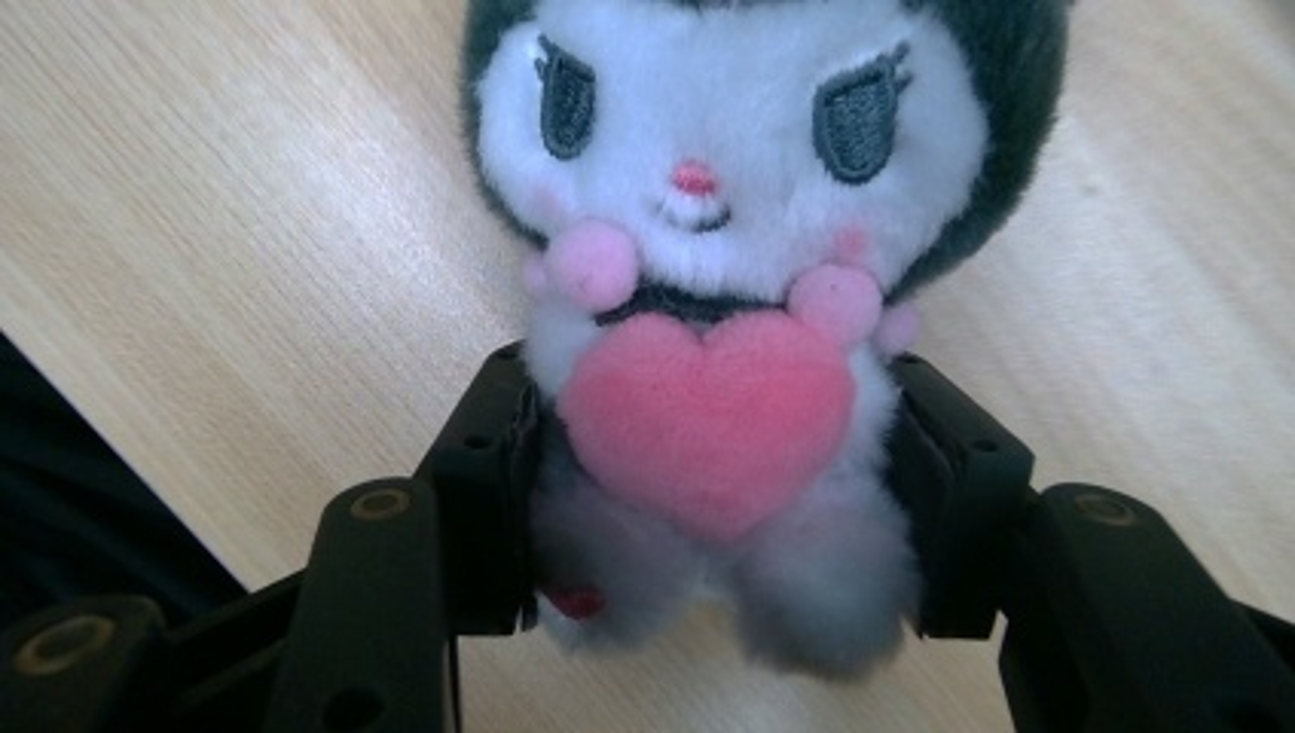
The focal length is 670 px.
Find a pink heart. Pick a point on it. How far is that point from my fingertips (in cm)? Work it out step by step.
Where the fingertips would meet: pixel (698, 417), depth ≈ 11.2 cm
Pink heart: pixel (704, 416), depth ≈ 6.0 cm
Forward = object depth - fingertip depth = 6.0 - 11.2 = -5.2 cm
Right of the fingertips ≈ -0.4 cm
Down from the fingertips ≈ -0.4 cm
Distance = √(forward² + right² + down²) = √((-5.2)² + (-0.4)² + (-0.4)²) = 5.2 cm
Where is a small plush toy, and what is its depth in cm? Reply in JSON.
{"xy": [752, 160], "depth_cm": 6.1}
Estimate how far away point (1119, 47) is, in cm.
11.3
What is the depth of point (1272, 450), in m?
0.12
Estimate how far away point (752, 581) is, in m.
0.07
